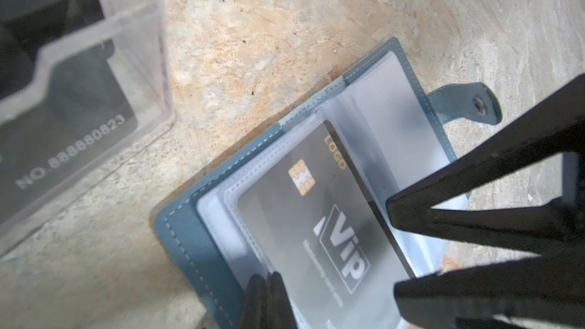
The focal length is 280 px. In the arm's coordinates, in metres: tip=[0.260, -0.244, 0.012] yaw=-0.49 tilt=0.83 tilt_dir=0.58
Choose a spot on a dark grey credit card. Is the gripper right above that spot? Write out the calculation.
Dark grey credit card: at (315, 228)
Going straight down, the gripper lands at: (249, 283)
Error right in the image ~ 0.024 m
Error up in the image ~ 0.017 m
Image right, in the arm's axes = (cos(yaw), sin(yaw)) = (cos(-0.49), sin(-0.49)) = (0.882, -0.471)
Image up, in the arm's axes = (-sin(yaw), cos(yaw)) = (0.471, 0.882)
Move = error right * image right + error up * image up = 0.024 * (0.882, -0.471) + 0.017 * (0.471, 0.882) = (0.029, 0.004) m
Target = tip + move = (0.260, -0.244) + (0.029, 0.004) = (0.289, -0.240) m
Length of the move = sqrt(0.029**2 + 0.004**2) = 0.029 m
Lined up (within 0.02 m)? 0.029 >= 0.02, so no
